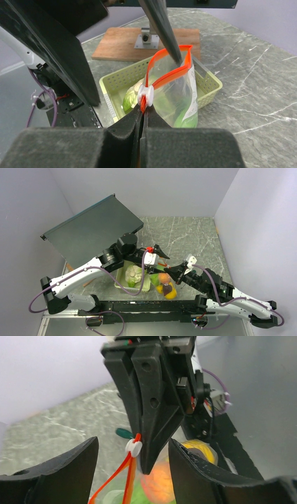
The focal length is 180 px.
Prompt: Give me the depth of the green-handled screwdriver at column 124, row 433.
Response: 54.0 centimetres

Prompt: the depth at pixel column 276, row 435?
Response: 43.8 centimetres

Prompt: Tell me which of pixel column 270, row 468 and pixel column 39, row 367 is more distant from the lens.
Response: Pixel column 39, row 367

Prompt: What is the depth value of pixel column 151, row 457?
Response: 18.0 centimetres

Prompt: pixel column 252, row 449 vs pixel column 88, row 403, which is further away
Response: Pixel column 88, row 403

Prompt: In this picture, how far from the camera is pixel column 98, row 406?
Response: 65.3 centimetres

